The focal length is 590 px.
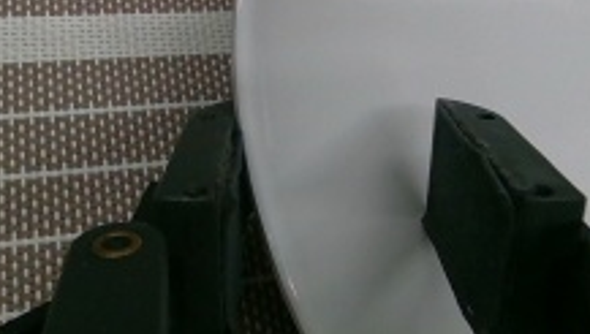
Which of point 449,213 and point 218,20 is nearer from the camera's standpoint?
point 449,213

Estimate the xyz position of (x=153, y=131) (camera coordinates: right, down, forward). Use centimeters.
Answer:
(-3.0, -0.8, 12.3)

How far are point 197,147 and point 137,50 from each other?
0.052 metres

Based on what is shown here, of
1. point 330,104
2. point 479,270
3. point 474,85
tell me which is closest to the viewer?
point 479,270

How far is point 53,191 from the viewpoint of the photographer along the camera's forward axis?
115mm

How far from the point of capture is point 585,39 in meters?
0.152

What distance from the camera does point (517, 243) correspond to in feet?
0.244

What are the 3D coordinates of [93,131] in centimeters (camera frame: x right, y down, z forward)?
(-4.1, -0.7, 12.0)

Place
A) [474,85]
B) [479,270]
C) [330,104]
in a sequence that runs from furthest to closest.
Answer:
[474,85] → [330,104] → [479,270]

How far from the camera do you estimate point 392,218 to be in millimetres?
103

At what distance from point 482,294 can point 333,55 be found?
0.052 meters

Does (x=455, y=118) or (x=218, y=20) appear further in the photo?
(x=218, y=20)

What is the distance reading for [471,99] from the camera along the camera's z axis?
0.130m

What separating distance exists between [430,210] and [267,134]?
0.031 metres

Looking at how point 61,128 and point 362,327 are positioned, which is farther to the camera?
point 61,128

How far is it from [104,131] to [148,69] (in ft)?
0.056

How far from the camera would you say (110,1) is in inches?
5.16

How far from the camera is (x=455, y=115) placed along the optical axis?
3.70 inches

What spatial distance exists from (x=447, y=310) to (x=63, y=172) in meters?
0.076

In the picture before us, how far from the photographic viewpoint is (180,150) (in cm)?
8.6

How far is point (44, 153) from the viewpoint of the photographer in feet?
0.383

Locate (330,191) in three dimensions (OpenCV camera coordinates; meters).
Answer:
(0.006, 0.004, 0.099)

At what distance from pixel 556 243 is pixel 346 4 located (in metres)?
0.064
